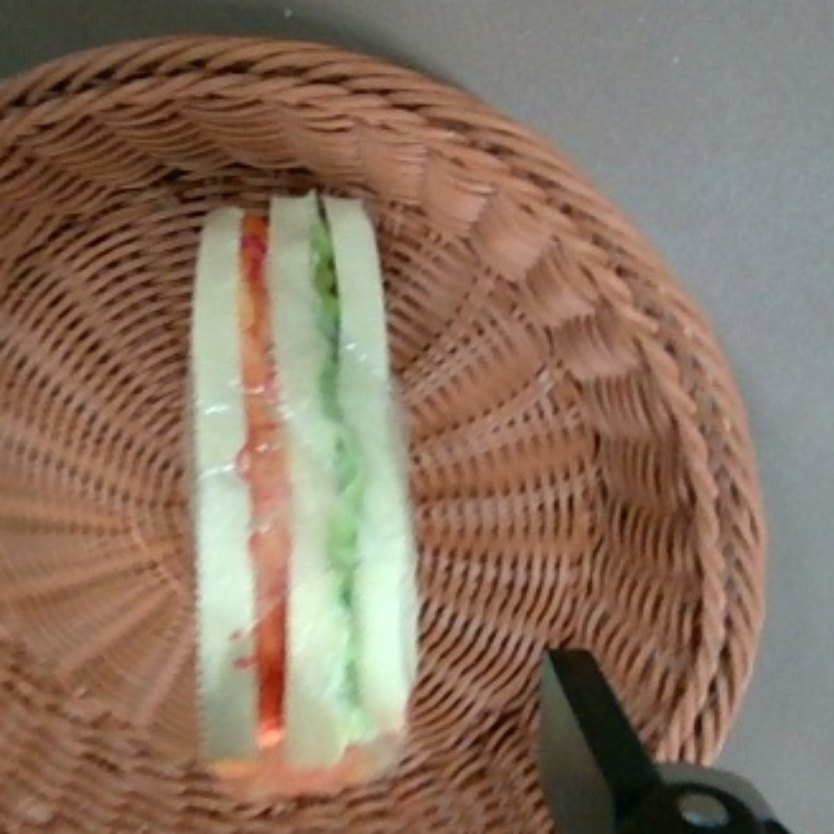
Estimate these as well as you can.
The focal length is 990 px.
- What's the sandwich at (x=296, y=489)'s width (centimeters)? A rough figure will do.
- 5 cm.
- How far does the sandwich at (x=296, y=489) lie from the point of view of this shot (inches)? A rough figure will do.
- 9 in.
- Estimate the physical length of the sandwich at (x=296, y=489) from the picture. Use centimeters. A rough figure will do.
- 15 cm.
